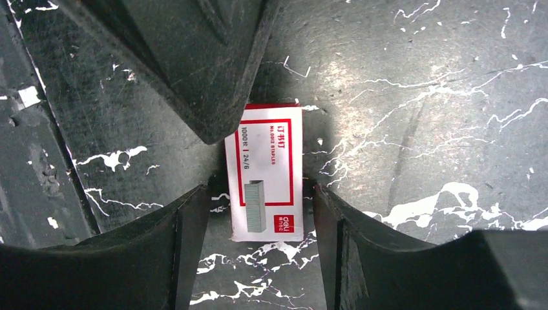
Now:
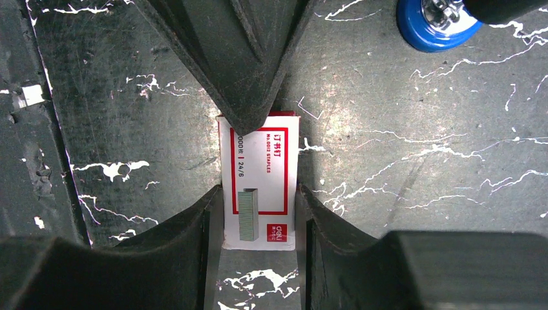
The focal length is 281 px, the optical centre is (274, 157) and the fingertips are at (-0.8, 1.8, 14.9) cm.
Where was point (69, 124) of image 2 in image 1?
[66, 120]
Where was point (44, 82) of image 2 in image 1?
[37, 82]
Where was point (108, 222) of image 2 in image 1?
[116, 213]
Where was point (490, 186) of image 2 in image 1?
[499, 122]
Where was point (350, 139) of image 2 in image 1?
[342, 93]
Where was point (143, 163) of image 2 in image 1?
[141, 148]
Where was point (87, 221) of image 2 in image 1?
[96, 215]
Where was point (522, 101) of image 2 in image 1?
[519, 24]
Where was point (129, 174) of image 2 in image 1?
[129, 161]
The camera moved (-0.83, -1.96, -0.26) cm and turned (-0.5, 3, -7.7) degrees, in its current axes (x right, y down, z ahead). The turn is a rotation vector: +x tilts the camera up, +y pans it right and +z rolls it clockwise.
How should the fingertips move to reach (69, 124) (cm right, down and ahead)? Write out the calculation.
Match in image 1: (66, 120)
Lens distortion: small
With the camera's turn undone = (66, 120) rotated by (0.5, -3, 7.7) degrees = (49, 86)
Disparity in y = 86 − 124 = -38 px
Pixels from centre = 86 − 157 = -71 px
Depth = (focal length × move down − pixels from centre × move ahead) / disparity = (281 × (-1.96) − (-71) × (-0.26)) / (-38) = (-550.76 − 18.46) / (-38) = -569.22 / (-38) = 15.0 cm
Right of the camera ≈ -11.1 cm
Down from the camera ≈ -1.8 cm
Offset = (right, down, depth) − fingertips = (-11.1, -1.8, 15.0) − (-0.8, 1.8, 14.9) = (-10.3, -3.6, 0.1) cm
Between the fingers? no
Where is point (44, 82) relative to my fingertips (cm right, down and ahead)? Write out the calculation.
Match in image 1: (37, 82)
Lens distortion: small
With the camera's turn undone = (37, 82) rotated by (0.5, -3, 7.7) degrees = (23, 42)
Disparity in y = 42 − 82 = -40 px
Pixels from centre = 42 − 157 = -115 px
Depth = (focal length × move down − pixels from centre × move ahead) / disparity = (281 × (-1.96) − (-115) × (-0.26)) / (-40) = (-550.76 − 29.9) / (-40) = -580.66 / (-40) = 14.5 cm
Right of the camera ≈ -12.1 cm
Down from the camera ≈ -4.0 cm
Offset = (right, down, depth) − fingertips = (-12.1, -4.0, 14.5) − (-0.8, 1.8, 14.9) = (-11.3, -5.8, -0.4) cm
Between the fingers? no
